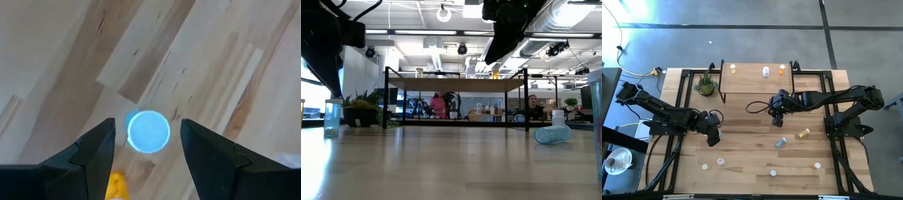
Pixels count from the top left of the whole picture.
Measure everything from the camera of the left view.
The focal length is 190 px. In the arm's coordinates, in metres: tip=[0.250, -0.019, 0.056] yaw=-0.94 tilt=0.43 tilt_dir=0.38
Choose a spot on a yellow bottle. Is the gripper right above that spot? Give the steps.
Yellow bottle: pixel (116, 187)
Where the gripper would land: (136, 120)
Error right in the picture ≈ -0.019 m
Error up in the picture ≈ -0.059 m
Picture right, in the arm's axes = (cos(yaw), sin(yaw)) = (cos(-0.94), sin(-0.94)) = (0.590, -0.808)
Picture up, in the arm's axes = (-sin(yaw), cos(yaw)) = (0.808, 0.590)
Move = error right · picture right + error up · picture up = -0.019 · (0.590, -0.808) + (-0.059) · (0.808, 0.590) = (-0.059, -0.019) m
New position = tip + move = (0.250, -0.019) + (-0.059, -0.019) = (0.191, -0.038) m
Length of the move = √((-0.059)² + (-0.019)²) = 0.062 m
Lined up (within 0.02 m)? 0.062 ≥ 0.02, so no
